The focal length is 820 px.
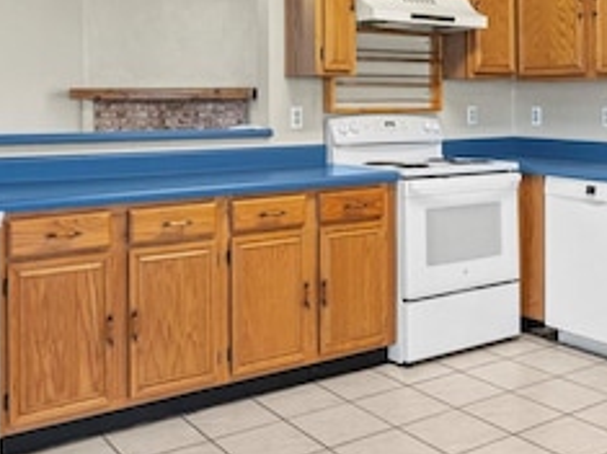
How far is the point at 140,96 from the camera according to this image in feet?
26.2

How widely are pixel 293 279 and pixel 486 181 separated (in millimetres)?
1099

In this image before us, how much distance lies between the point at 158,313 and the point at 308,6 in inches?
63.0

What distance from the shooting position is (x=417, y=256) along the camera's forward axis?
385 centimetres

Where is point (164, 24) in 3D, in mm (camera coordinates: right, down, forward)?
(-1366, -2013, 8055)

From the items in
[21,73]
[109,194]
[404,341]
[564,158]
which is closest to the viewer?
[109,194]

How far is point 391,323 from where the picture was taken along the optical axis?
3894 mm

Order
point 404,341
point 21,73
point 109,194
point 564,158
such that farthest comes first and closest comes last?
point 21,73 → point 564,158 → point 404,341 → point 109,194

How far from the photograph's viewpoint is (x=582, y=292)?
3917 millimetres

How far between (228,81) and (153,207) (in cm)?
508

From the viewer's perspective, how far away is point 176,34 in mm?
8068

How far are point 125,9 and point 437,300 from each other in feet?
17.7

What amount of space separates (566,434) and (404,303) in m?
1.00

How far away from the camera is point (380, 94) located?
444 cm

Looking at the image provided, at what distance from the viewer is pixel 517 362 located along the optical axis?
391 centimetres

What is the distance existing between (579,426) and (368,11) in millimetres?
2037

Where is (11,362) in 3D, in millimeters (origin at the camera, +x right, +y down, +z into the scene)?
(-991, 446, 3019)

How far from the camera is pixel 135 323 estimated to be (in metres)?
3.23

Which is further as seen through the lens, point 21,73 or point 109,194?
point 21,73

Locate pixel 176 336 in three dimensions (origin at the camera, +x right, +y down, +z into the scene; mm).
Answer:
(-479, 406, 3333)

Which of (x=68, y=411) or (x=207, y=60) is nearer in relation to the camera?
(x=68, y=411)

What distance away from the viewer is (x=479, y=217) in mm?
4001

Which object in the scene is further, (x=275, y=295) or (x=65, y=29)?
(x=65, y=29)
